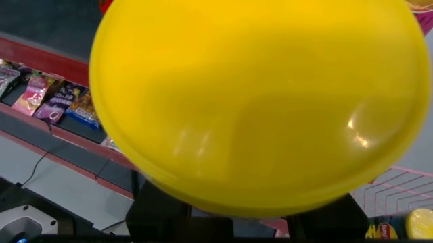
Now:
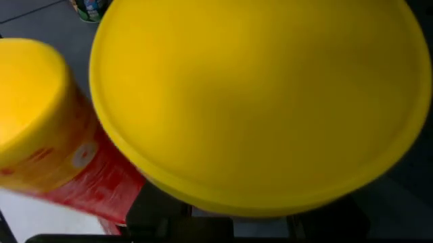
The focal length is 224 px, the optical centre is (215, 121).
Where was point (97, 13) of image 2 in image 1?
out of view
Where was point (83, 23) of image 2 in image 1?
out of view
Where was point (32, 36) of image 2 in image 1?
out of view
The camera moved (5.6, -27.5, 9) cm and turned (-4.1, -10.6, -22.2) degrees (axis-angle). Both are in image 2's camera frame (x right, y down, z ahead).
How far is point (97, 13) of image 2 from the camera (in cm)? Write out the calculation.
Match in image 1: out of view, so can't triangulate
Estimated depth ≈ 42.8 cm
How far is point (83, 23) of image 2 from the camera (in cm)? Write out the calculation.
Match in image 1: out of view, so can't triangulate
Estimated depth ≈ 46.1 cm
